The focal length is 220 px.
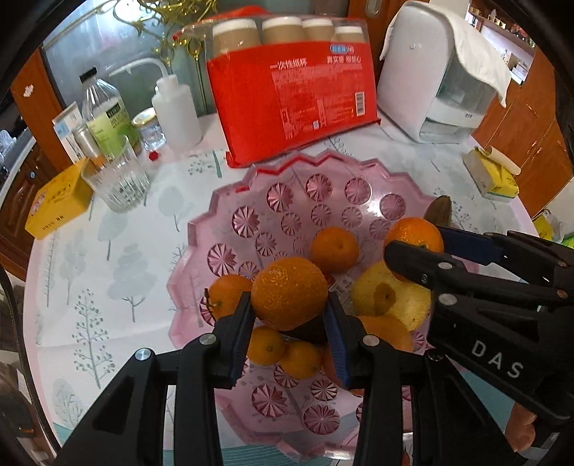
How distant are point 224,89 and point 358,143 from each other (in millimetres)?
235

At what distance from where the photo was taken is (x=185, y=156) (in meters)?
0.309

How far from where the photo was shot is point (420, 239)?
0.381 feet

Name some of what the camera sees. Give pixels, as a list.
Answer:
- yellow box (57, 204)
- drinking glass (117, 179)
- pink cut-glass fruit bowl (280, 201)

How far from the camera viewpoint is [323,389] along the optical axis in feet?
0.493

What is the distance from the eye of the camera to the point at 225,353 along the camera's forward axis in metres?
0.072

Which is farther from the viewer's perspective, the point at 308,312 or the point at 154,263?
the point at 154,263

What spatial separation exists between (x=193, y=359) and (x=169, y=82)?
0.334 m

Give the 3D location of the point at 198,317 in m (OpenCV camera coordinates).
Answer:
(-0.065, 0.055, 0.147)

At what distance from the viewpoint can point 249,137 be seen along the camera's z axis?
247mm

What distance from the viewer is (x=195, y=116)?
28.9cm

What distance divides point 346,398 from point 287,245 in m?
0.157

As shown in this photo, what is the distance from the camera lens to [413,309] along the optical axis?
0.472 ft

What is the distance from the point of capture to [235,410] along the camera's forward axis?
11.1 centimetres

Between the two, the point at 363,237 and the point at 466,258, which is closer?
the point at 466,258

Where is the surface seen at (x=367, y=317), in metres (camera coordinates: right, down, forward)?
(0.058, 0.054, 0.144)

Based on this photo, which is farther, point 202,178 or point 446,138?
point 446,138

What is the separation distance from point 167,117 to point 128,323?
0.284 meters
